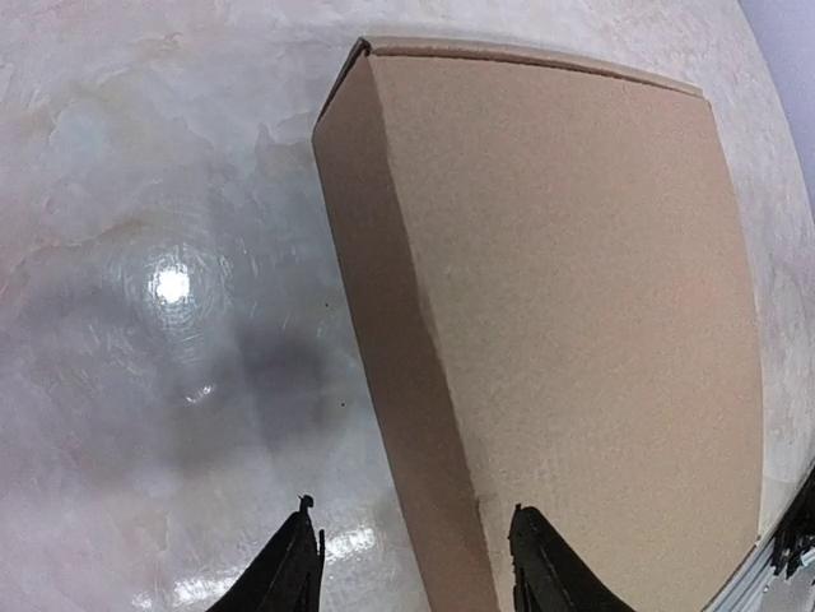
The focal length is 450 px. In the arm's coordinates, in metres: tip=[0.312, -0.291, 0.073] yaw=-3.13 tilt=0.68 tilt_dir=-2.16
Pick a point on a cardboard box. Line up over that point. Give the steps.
Cardboard box: pixel (532, 213)
Going straight down, the gripper lands at: (336, 464)
Error right in the picture ≈ 0.038 m
Error up in the picture ≈ 0.078 m
Picture right, in the arm's axes = (cos(yaw), sin(yaw)) = (cos(-3.13), sin(-3.13)) = (-1.000, -0.012)
Picture up, in the arm's axes = (-sin(yaw), cos(yaw)) = (0.012, -1.000)
Move = error right × picture right + error up × picture up = 0.038 × (-1.000, -0.012) + 0.078 × (0.012, -1.000) = (-0.037, -0.078) m
Target = tip + move = (0.312, -0.291) + (-0.037, -0.078) = (0.275, -0.369) m
Distance to move = √((-0.037)² + (-0.078)²) = 0.086 m
Lined up before the move (within 0.02 m)? 0.086 ≥ 0.02, so no
